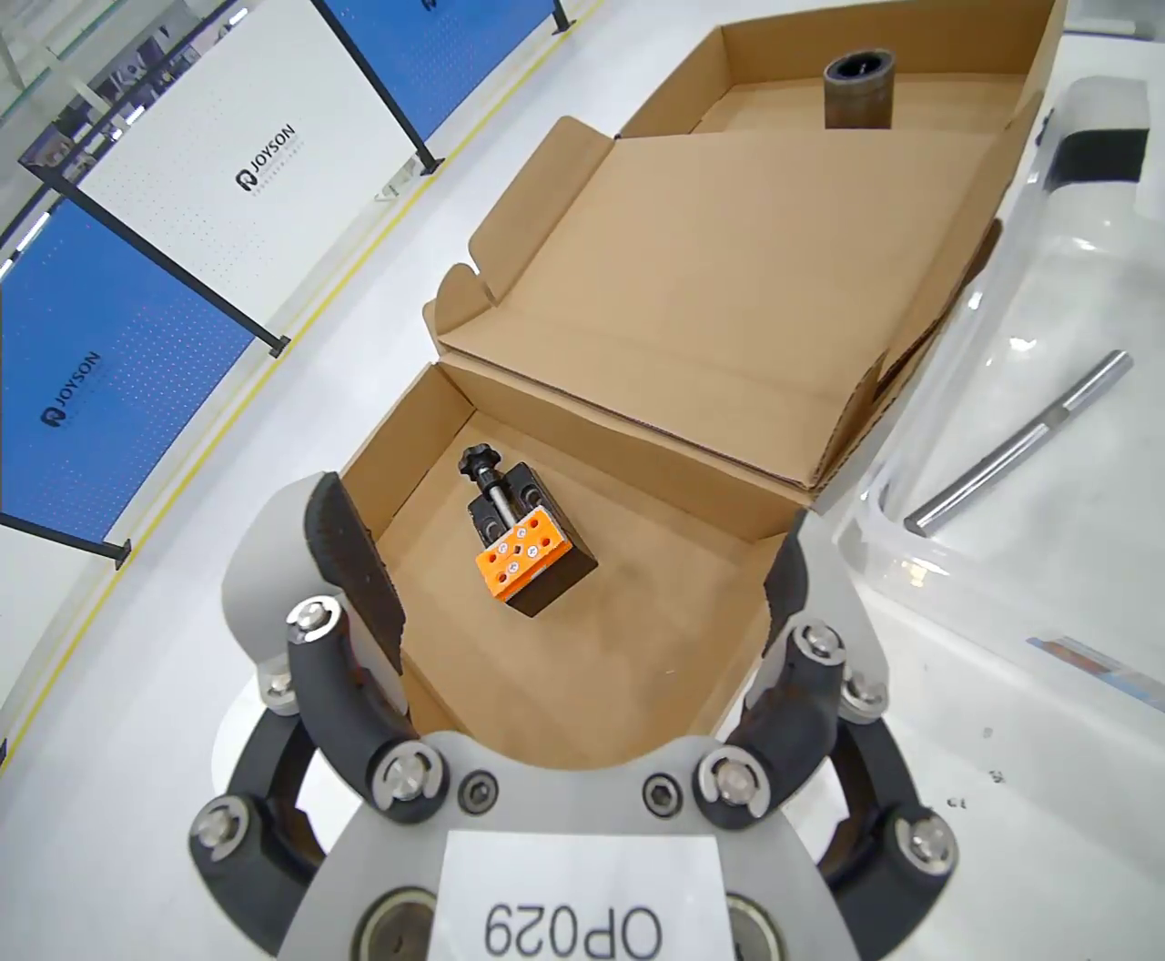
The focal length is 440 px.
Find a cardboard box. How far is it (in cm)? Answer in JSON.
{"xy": [742, 288], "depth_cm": 27.3}
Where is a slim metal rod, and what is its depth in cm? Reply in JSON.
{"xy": [1033, 435], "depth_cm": 21.0}
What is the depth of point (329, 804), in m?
0.296
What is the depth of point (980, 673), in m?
0.184
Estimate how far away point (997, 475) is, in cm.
20.9
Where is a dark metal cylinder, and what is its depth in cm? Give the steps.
Position in the image: (859, 81)
Edge pixels: (823, 88), (893, 89)
Span in the image = √((893 − 823)² + (89 − 88)²) = 70 px
Physical span ≈ 5.1 cm
Depth = focal length × physical span ÷ span in the image = 440 × 5.1 ÷ 70 = 32.1 cm
